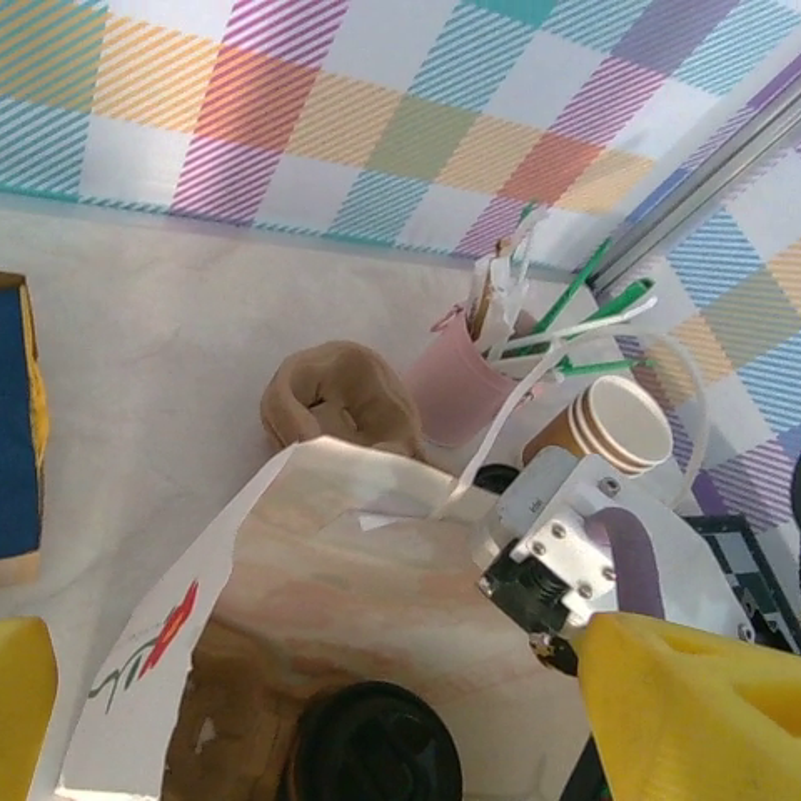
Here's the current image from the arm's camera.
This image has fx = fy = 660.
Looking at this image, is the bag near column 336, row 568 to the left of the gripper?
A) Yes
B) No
B)
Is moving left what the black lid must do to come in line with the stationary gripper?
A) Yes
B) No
A)
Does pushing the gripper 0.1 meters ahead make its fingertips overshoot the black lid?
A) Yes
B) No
B)
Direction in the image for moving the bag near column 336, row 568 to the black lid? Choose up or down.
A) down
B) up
A)
